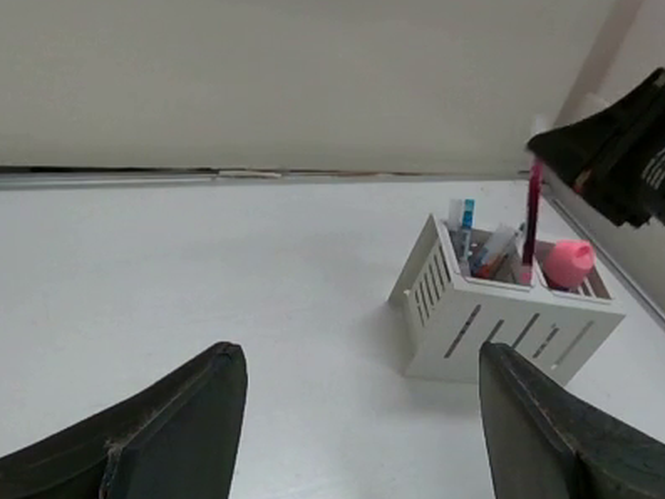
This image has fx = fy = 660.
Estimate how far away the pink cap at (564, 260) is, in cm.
64.4
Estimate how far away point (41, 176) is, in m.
0.675
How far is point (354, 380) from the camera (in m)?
0.627
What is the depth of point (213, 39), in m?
0.678
